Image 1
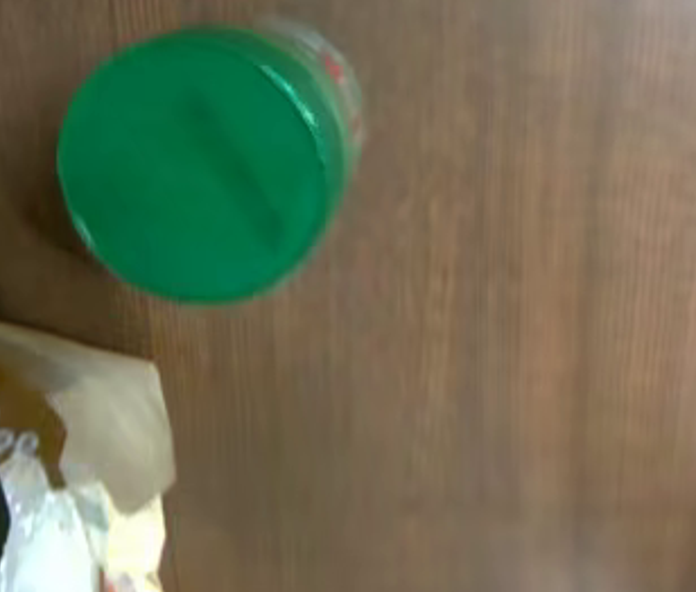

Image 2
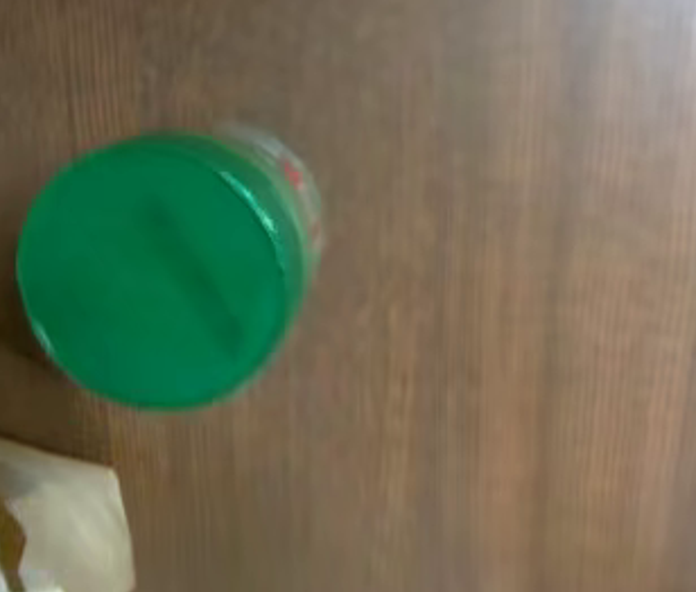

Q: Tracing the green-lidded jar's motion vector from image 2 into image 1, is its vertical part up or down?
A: up
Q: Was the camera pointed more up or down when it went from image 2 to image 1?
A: down
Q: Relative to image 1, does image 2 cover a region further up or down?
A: up
